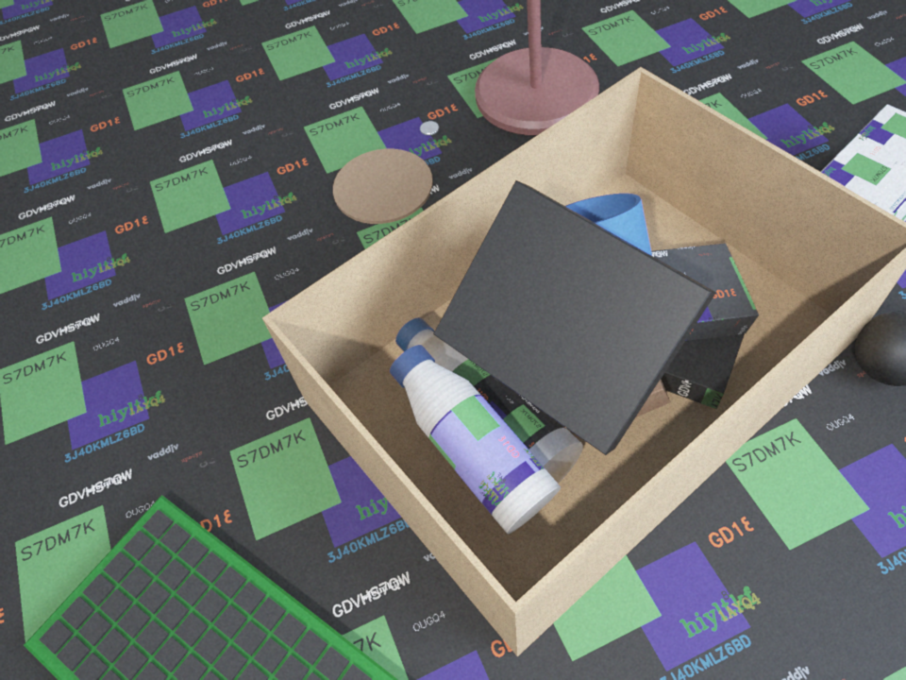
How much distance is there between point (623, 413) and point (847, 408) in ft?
0.766

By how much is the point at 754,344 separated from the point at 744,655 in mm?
243

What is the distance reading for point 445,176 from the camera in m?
0.739

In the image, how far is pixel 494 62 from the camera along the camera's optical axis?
31.62 inches

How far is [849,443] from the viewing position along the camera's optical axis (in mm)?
550

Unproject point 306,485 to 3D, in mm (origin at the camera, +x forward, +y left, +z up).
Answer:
(568, 113, -113)

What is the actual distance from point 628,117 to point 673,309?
286 millimetres

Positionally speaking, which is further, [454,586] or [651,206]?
[651,206]

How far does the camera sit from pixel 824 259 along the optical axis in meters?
0.581

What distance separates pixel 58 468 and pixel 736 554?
525mm

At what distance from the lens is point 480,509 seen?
1.781ft

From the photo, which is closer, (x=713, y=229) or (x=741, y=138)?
(x=741, y=138)

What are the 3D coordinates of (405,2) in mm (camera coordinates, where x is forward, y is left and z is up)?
(911, 59, 419)

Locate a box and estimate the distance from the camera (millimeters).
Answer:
(571, 315), 459 millimeters

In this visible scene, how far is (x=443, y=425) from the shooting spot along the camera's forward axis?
47.7 centimetres

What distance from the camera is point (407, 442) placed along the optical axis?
1.895 ft

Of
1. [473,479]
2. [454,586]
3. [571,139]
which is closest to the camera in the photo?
[473,479]

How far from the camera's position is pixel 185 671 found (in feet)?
1.588
